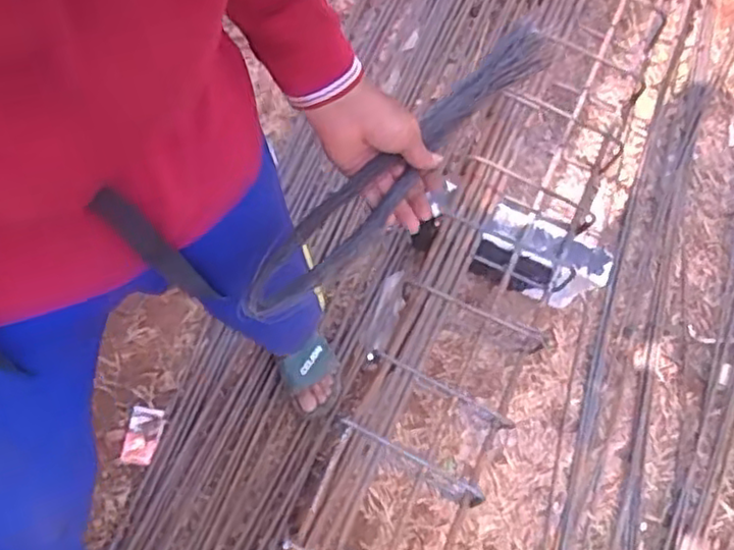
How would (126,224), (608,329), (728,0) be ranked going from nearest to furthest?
(126,224), (608,329), (728,0)

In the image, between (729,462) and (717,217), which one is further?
(717,217)

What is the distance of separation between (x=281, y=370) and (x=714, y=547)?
870mm

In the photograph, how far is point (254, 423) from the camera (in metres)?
1.334

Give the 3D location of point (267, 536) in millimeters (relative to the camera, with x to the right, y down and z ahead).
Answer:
(-181, 476, 1278)

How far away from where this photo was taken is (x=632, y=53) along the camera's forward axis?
1.678m

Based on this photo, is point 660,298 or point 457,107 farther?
point 660,298

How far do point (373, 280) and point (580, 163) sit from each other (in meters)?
0.555

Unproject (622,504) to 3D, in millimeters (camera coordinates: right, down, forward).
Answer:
(490, 441, 1347)

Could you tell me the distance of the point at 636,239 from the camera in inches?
61.51

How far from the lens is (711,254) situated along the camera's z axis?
60.99 inches

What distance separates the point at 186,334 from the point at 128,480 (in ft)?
0.936

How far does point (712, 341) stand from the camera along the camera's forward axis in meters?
1.455

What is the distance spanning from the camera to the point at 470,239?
47.96 inches

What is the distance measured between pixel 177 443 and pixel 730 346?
1121mm

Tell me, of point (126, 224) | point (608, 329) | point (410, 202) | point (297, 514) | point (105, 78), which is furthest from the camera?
point (608, 329)

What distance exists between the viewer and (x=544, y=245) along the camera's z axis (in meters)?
1.239

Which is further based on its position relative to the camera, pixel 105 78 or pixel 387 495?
pixel 387 495

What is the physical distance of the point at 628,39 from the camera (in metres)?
1.684

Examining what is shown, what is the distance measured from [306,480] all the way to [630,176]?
0.987 metres

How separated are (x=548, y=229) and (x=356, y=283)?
0.410 meters

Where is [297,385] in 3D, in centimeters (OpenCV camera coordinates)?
(-13.0, 20.6, 130.9)

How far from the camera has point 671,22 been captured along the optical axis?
5.528 feet
